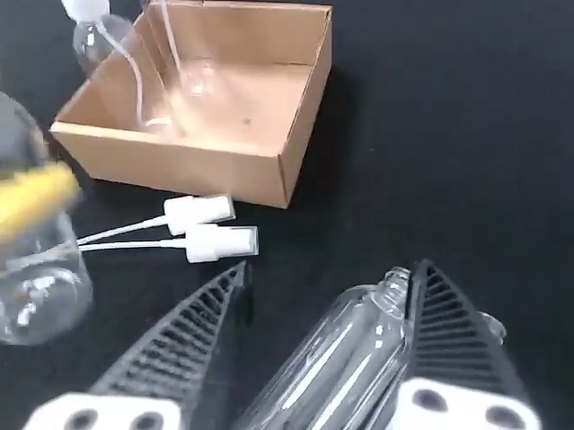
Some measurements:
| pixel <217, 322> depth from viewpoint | 4.1in |
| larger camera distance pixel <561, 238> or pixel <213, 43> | pixel <213, 43> |
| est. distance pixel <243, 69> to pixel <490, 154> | 8.0in |
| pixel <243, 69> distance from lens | 13.5in |
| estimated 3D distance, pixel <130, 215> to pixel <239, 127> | 4.0in |
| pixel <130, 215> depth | 10.7in |
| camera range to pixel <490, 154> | 10.8in |
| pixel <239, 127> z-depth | 12.1in |
